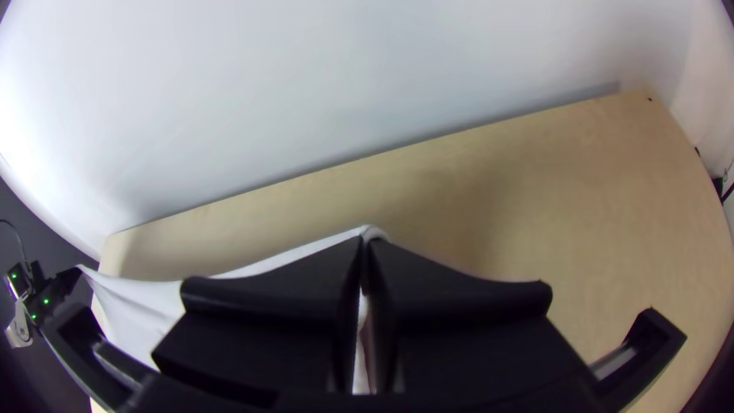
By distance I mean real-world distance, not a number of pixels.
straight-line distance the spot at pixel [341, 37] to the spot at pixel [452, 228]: 175 millimetres
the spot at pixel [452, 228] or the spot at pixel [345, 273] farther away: the spot at pixel [452, 228]
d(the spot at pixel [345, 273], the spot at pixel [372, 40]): 195 millimetres
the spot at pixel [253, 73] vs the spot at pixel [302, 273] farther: the spot at pixel [253, 73]
